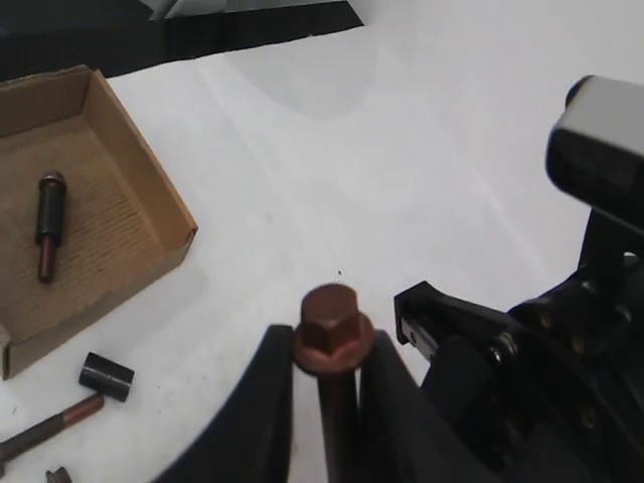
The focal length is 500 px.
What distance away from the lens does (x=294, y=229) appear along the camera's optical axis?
455 millimetres

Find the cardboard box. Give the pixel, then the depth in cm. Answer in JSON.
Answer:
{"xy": [151, 181], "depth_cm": 37.6}

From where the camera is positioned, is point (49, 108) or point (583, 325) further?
point (49, 108)

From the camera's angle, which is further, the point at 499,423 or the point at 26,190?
the point at 26,190

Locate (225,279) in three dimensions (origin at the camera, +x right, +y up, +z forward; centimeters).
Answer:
(-7.7, -4.7, 39.4)

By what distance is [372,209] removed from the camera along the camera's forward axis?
519mm

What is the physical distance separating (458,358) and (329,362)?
82mm

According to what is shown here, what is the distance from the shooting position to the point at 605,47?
20.43 inches

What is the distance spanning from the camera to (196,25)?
54.9 centimetres

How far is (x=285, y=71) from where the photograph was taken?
584 mm

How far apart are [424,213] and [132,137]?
31.7cm

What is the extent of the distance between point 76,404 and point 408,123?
19.53 inches

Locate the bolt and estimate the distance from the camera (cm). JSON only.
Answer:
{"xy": [333, 324], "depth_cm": 9.7}

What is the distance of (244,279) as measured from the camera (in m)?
0.40

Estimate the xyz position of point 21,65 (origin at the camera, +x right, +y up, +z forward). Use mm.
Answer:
(-245, 126, 408)

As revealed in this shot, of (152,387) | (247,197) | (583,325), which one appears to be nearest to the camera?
(583,325)

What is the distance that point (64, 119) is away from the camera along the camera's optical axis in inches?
15.80

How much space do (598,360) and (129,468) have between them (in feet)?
0.87

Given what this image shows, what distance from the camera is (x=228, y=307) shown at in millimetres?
381
